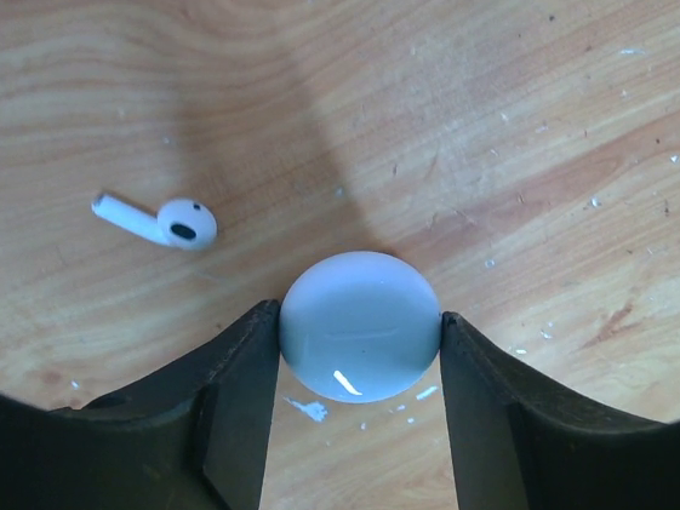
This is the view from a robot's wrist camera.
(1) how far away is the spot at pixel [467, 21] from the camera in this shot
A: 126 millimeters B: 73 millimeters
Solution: A
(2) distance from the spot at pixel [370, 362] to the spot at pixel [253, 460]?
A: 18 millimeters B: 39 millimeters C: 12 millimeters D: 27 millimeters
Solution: B
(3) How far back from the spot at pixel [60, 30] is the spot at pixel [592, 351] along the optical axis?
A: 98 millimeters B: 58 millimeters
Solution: B
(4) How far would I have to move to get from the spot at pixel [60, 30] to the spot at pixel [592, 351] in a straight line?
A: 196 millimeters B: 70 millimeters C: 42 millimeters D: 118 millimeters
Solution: A
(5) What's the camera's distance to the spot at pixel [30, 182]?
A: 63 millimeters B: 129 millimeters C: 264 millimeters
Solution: B
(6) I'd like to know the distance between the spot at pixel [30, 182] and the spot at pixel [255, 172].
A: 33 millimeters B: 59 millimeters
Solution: B
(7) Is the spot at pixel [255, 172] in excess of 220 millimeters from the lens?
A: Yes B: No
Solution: B
